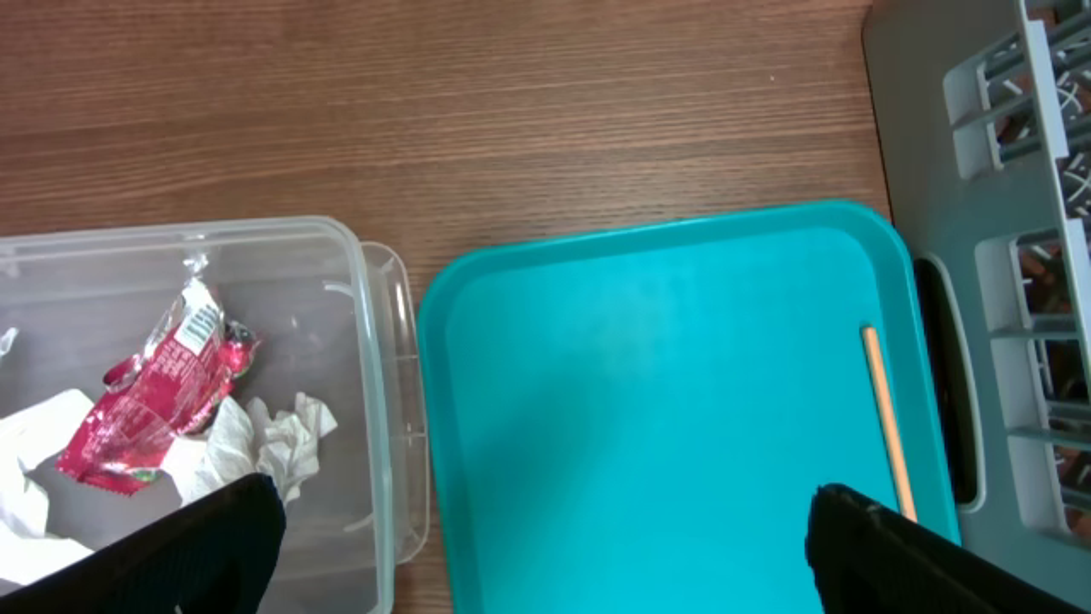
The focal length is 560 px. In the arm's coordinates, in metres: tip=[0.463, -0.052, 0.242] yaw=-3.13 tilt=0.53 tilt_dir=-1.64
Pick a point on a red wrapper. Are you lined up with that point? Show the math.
Red wrapper: at (167, 384)
Spot straight below the gripper: (524, 392)
Gap right in the image ~ -0.194 m
Gap up in the image ~ 0.004 m
Image right, in the arm's axes = (cos(yaw), sin(yaw)) = (cos(-3.13), sin(-3.13)) = (-1.000, -0.012)
Image up, in the arm's axes = (-sin(yaw), cos(yaw)) = (0.012, -1.000)
Move = gap right * image right + gap up * image up = -0.194 * (-1.000, -0.012) + 0.004 * (0.012, -1.000) = (0.194, -0.002) m
New position = tip + move = (0.463, -0.052) + (0.194, -0.002) = (0.657, -0.054) m
Distance to move = sqrt(0.194**2 + (-0.002)**2) = 0.194 m
Lined up (within 0.02 m)? 0.194 >= 0.02, so no
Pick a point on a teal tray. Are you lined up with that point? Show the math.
Teal tray: at (653, 408)
Spot straight below the gripper: (524, 392)
Gap right in the image ~ 0.080 m
Gap up in the image ~ -0.009 m
Image right, in the arm's axes = (cos(yaw), sin(yaw)) = (cos(-3.13), sin(-3.13)) = (-1.000, -0.012)
Image up, in the arm's axes = (-sin(yaw), cos(yaw)) = (0.012, -1.000)
Move = gap right * image right + gap up * image up = 0.080 * (-1.000, -0.012) + (-0.009) * (0.012, -1.000) = (-0.080, 0.008) m
New position = tip + move = (0.463, -0.052) + (-0.080, 0.008) = (0.383, -0.044) m
Distance to move = sqrt((-0.080)**2 + 0.008**2) = 0.080 m
Lined up (within 0.02 m)? 0.080 >= 0.02, so no
